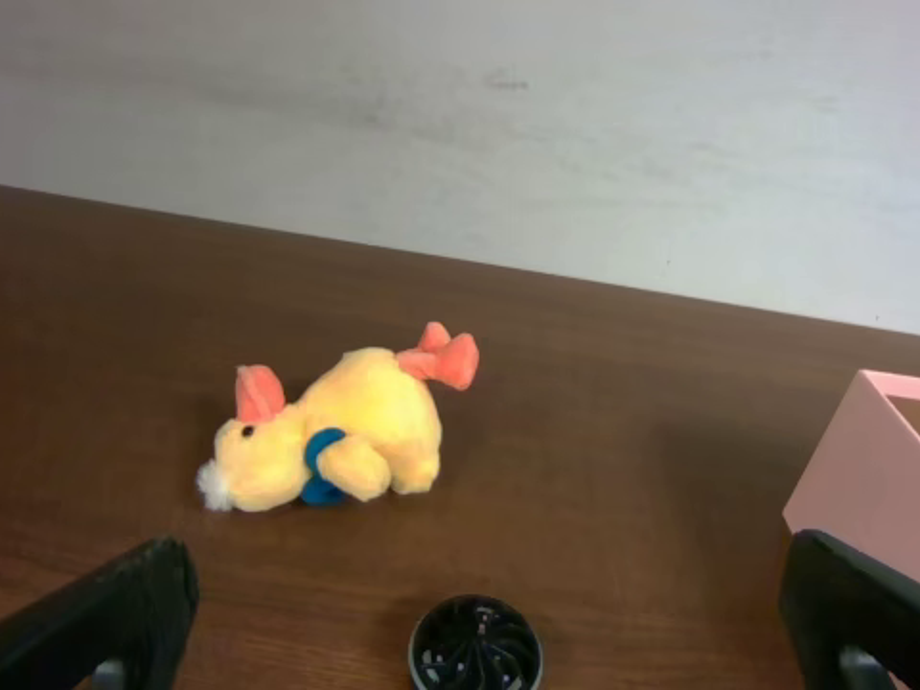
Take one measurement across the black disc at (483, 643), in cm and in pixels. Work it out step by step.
Real span ≈ 5.0 cm
Opposite edges: (411, 643), (539, 643)
Apparent span = 539 − 411 = 128 px
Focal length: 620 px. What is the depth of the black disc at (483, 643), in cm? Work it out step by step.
Depth = focal length × real span ÷ apparent span = 620 × 5.0 ÷ 128 = 24.2 cm
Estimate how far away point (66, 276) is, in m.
0.480
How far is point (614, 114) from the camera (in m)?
0.539
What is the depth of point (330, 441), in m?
0.302
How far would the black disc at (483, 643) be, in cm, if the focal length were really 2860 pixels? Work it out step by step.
Depth = focal length × real span ÷ apparent span = 2860 × 5.0 ÷ 128 = 111.7 cm
